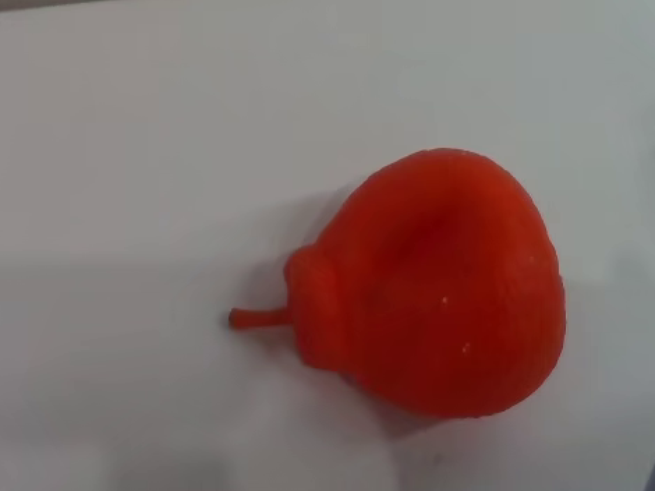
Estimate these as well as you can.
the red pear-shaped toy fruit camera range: 23.9 centimeters
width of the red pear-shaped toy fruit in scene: 8.0 centimeters
